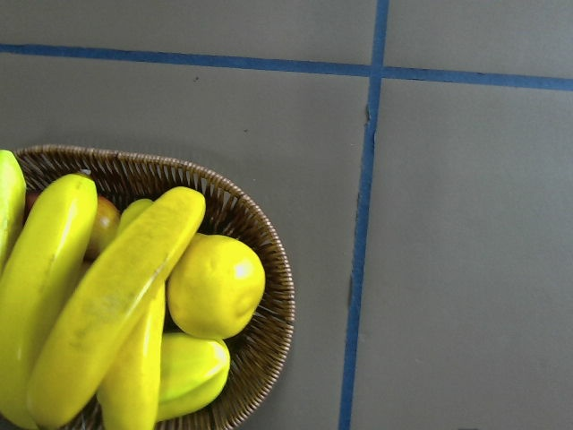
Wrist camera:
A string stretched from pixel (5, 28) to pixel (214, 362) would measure 37 centimeters.
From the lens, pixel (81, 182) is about 30 centimeters away.
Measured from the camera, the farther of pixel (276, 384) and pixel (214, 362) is pixel (276, 384).
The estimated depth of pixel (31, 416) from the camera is 24 centimeters.
